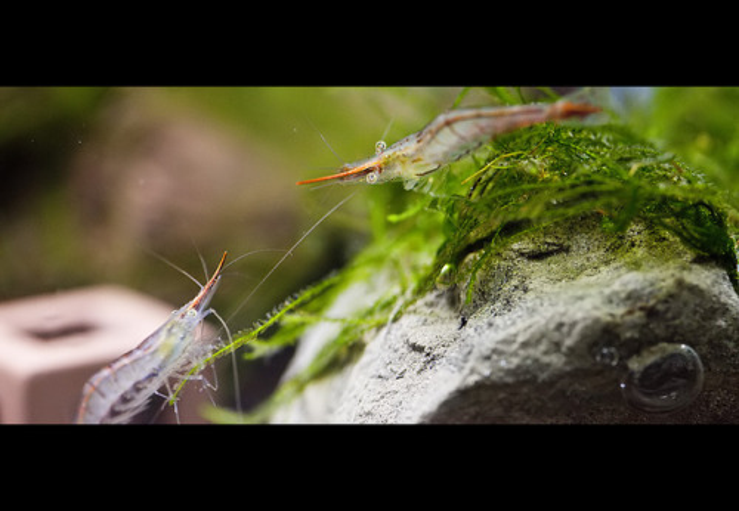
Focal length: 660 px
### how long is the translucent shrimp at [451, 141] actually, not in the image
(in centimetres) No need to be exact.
3 cm

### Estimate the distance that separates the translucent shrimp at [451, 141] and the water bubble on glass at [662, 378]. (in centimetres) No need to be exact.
3 cm

